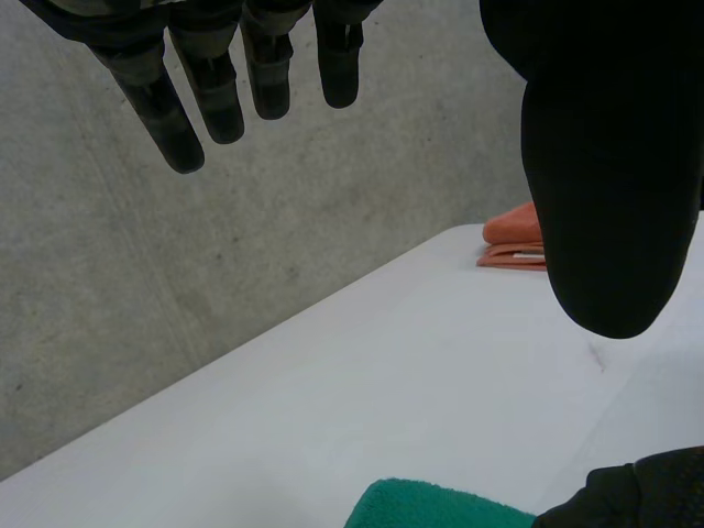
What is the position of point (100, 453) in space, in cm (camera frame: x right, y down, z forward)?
(-31.2, 23.0, 52.9)

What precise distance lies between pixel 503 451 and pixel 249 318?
505mm

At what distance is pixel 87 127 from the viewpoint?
0.584 m

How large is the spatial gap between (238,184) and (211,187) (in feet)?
0.148

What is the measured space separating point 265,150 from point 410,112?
1.195 feet

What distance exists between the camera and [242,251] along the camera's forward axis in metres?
0.726

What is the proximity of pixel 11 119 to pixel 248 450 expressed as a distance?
50.1 centimetres

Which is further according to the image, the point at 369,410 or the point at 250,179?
the point at 250,179

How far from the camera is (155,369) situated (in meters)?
0.651

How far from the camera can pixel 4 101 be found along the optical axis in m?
0.531

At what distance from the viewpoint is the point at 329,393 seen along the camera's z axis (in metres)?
0.489

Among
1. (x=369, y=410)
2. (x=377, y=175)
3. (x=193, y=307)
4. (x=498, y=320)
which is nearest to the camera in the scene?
(x=369, y=410)

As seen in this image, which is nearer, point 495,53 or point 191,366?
point 191,366

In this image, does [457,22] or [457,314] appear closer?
[457,314]

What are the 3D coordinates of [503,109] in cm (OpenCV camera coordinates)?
(39.4, -41.6, 112.9)

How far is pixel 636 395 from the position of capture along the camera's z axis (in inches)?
13.50

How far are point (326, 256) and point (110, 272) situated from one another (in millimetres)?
365

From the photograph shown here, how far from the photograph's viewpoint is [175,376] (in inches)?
26.33

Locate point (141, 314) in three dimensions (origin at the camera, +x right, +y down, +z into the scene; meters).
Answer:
(-0.314, 0.069, 0.636)

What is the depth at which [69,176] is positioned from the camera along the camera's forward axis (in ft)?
1.887

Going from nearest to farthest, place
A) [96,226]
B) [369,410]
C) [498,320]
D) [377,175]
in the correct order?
[369,410]
[498,320]
[96,226]
[377,175]

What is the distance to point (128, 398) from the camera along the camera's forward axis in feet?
2.066

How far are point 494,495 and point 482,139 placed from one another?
3.117ft
